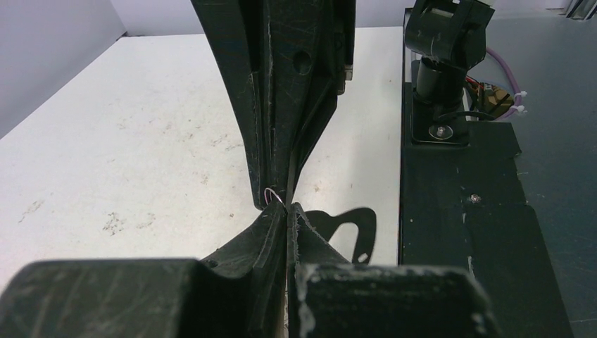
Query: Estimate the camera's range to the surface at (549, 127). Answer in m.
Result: It's 0.39 meters away.
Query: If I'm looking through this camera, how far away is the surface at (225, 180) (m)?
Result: Depth: 0.41 meters.
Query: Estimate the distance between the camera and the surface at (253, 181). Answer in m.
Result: About 0.16 meters.
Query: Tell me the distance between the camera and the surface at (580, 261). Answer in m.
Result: It's about 0.28 meters away.
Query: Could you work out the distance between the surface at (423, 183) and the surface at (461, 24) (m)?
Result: 0.18 meters or so.
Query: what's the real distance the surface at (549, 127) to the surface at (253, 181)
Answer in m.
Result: approx 0.42 meters
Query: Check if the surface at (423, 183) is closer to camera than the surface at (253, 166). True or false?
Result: false
